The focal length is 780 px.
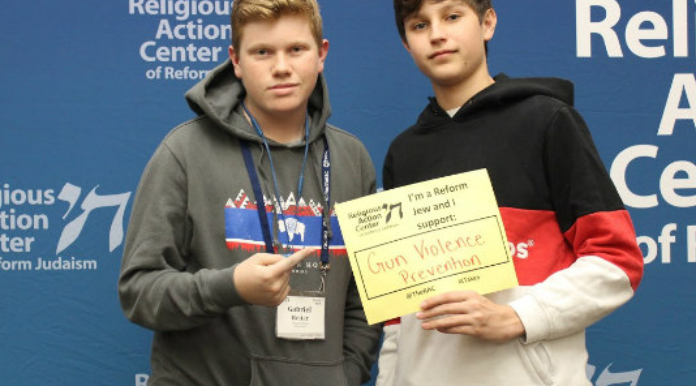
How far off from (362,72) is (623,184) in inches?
37.4

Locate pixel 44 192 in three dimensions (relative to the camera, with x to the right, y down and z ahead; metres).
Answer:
(-0.98, 0.00, 2.49)

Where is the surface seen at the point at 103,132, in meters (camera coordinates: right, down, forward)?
(-0.79, -0.20, 2.51)

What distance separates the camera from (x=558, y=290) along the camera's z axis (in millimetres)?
1650

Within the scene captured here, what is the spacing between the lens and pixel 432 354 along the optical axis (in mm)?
1762

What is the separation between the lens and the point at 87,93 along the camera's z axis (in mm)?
2499

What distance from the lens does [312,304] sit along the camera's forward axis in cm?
175

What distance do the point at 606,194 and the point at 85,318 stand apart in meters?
1.68

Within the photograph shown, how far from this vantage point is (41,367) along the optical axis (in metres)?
2.50

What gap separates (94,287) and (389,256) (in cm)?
127

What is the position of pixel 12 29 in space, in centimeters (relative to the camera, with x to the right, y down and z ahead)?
(-108, -53, 248)

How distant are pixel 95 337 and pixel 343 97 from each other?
113 centimetres

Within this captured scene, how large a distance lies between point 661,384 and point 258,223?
167 cm

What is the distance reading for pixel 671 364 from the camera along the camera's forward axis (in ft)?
8.78

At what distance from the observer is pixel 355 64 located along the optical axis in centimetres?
258

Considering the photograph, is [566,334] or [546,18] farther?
[546,18]

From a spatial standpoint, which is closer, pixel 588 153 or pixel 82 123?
pixel 588 153

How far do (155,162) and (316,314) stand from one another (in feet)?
1.62

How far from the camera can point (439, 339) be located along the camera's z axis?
176cm

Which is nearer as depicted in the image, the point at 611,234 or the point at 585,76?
the point at 611,234

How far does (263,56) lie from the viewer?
5.75ft
